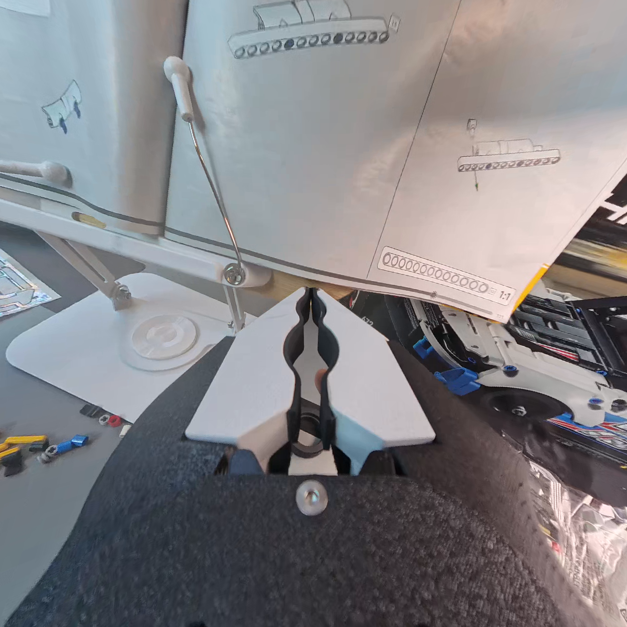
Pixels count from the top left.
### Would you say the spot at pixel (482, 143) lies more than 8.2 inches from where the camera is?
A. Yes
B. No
B.

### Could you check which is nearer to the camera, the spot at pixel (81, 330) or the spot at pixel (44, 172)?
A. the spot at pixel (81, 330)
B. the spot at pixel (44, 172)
B.

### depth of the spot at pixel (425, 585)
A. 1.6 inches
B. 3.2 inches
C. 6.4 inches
A.

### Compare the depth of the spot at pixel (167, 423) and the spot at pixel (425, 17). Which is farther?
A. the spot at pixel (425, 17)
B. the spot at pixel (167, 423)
A.

